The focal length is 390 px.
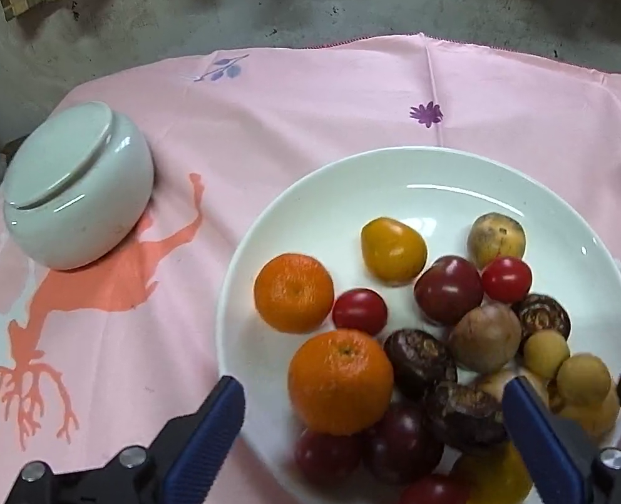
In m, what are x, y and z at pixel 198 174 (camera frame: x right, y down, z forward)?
(-0.092, -0.063, 0.299)

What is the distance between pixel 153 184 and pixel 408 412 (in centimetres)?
27.1

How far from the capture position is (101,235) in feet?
0.841

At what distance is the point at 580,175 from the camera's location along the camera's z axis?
276 millimetres

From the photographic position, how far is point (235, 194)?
28.8 centimetres

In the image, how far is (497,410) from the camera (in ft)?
0.456

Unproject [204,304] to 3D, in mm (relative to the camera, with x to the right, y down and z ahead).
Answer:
(-70, 33, 245)

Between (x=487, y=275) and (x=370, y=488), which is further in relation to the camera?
(x=487, y=275)

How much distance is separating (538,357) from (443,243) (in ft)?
0.350

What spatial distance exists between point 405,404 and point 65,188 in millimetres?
252

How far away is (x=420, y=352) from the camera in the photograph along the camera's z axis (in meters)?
0.180

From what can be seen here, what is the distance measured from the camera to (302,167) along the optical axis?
0.972 feet

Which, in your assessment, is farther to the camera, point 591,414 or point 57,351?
point 57,351

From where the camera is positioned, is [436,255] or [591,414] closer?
[591,414]

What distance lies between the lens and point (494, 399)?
0.474ft

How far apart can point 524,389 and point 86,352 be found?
0.864 feet

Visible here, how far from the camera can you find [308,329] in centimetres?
21.5

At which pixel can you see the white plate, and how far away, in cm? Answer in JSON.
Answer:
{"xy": [309, 191], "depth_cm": 25.6}
